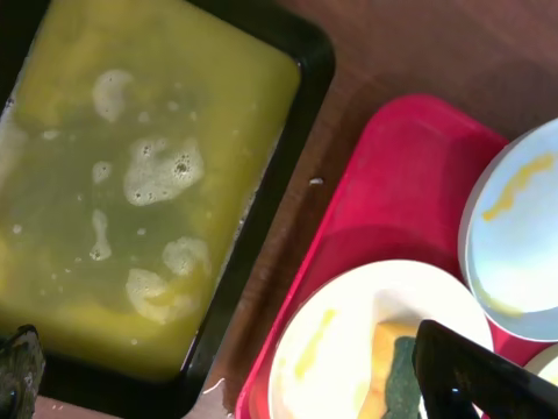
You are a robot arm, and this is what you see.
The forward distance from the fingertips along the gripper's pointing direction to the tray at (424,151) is 22 centimetres.
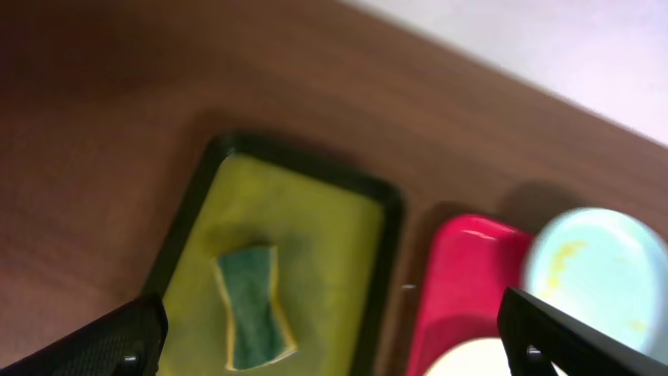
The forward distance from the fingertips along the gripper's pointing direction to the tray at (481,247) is 23 centimetres.
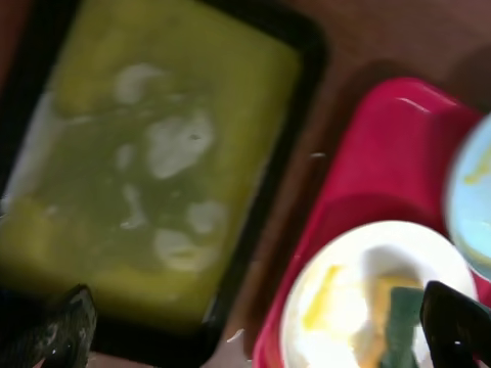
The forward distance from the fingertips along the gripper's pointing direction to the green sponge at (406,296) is 15 centimetres.
